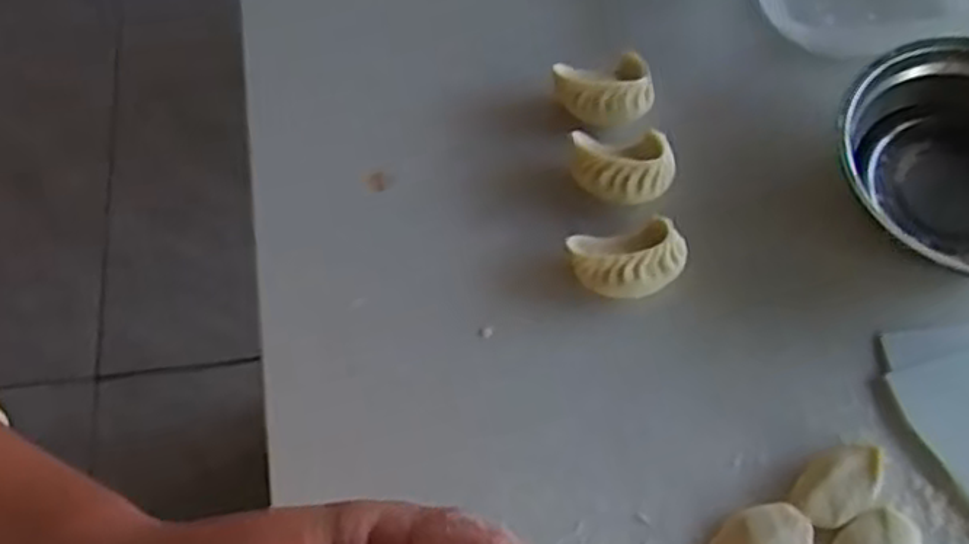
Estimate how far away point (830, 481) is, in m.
0.513
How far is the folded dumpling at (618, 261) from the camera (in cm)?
58.0
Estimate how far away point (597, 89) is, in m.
0.613
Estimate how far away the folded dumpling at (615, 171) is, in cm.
60.5
